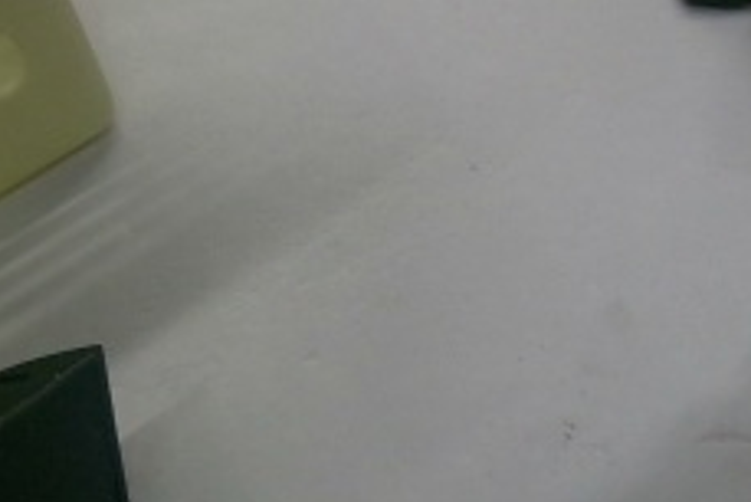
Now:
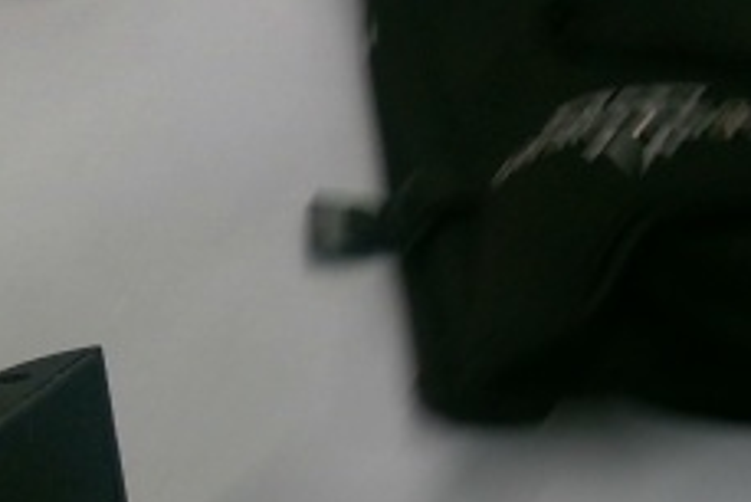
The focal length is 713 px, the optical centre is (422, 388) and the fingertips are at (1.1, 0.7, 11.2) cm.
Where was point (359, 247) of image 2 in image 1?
[730, 3]
